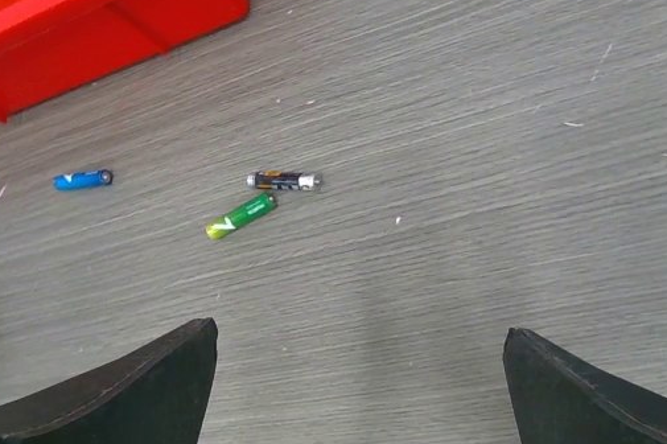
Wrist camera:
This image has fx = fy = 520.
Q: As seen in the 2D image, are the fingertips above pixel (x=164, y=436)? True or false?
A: True
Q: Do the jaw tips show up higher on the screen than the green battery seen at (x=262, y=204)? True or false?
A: False
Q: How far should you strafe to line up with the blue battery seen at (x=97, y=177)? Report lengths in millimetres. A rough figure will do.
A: 173 mm left
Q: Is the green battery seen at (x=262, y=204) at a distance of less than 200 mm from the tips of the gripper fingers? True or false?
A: True
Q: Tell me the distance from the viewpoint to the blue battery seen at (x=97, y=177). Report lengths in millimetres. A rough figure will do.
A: Roughly 332 mm
